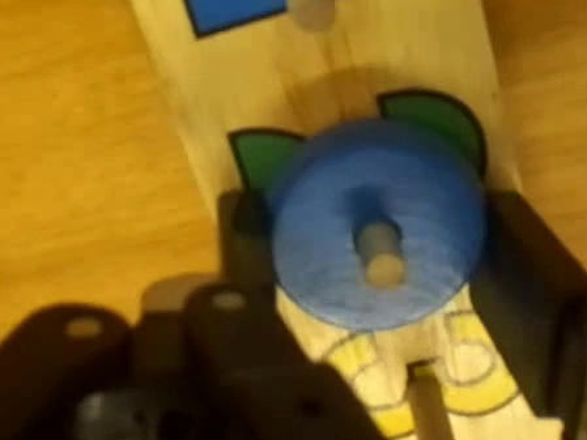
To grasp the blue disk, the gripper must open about 3.4 cm.
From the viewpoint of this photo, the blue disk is 15.0 cm away.
